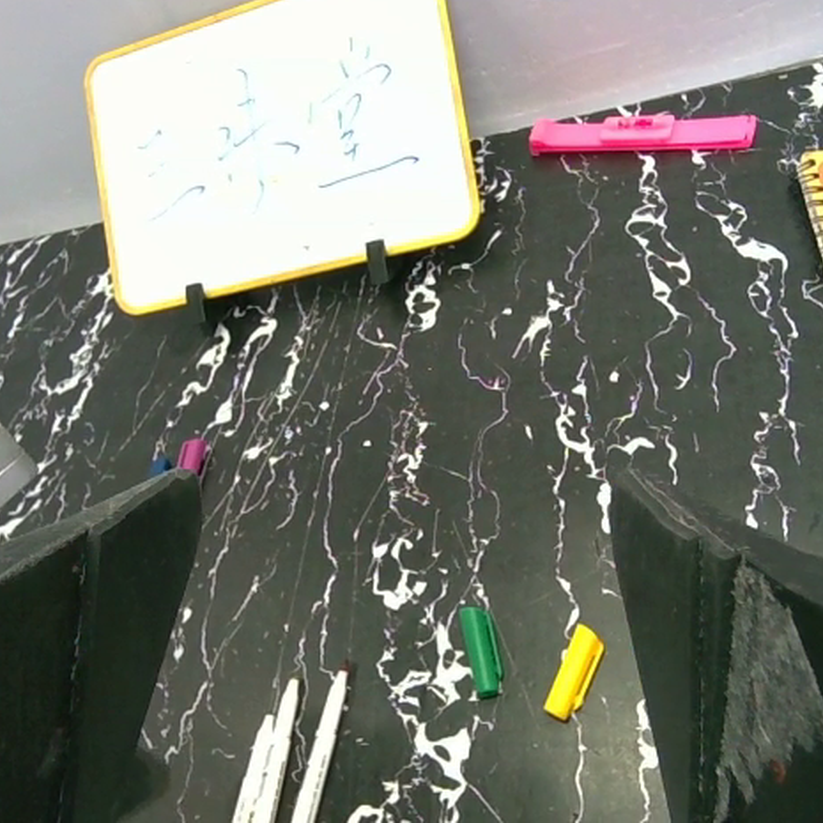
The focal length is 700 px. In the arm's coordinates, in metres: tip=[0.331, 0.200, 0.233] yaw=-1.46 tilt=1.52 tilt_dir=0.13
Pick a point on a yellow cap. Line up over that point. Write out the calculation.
Yellow cap: pixel (574, 673)
Where the gripper would land: (581, 706)
Gap right in the picture ≈ -0.001 m
Gap up in the picture ≈ 0.013 m
Picture right, in the arm's axes = (cos(yaw), sin(yaw)) = (cos(-1.46), sin(-1.46)) = (0.111, -0.994)
Picture up, in the arm's axes = (-sin(yaw), cos(yaw)) = (0.994, 0.111)
Move = gap right × picture right + gap up × picture up = -0.001 × (0.111, -0.994) + 0.013 × (0.994, 0.111) = (0.013, 0.002) m
Target = tip + move = (0.331, 0.200) + (0.013, 0.002) = (0.344, 0.202) m
Distance to move = √(0.013² + 0.002²) = 0.013 m
Lined up already (within 0.02 m)? 0.013 < 0.02, so yes
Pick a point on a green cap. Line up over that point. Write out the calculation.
Green cap: pixel (480, 650)
Where the gripper would land: (581, 706)
Gap right in the picture ≈ -0.043 m
Gap up in the picture ≈ 0.029 m
Picture right, in the arm's axes = (cos(yaw), sin(yaw)) = (cos(-1.46), sin(-1.46)) = (0.111, -0.994)
Picture up, in the arm's axes = (-sin(yaw), cos(yaw)) = (0.994, 0.111)
Move = gap right × picture right + gap up × picture up = -0.043 × (0.111, -0.994) + 0.029 × (0.994, 0.111) = (0.024, 0.046) m
Target = tip + move = (0.331, 0.200) + (0.024, 0.046) = (0.355, 0.246) m
Distance to move = √(0.024² + 0.046²) = 0.052 m
Lined up already (within 0.02 m)? 0.052 ≥ 0.02, so no
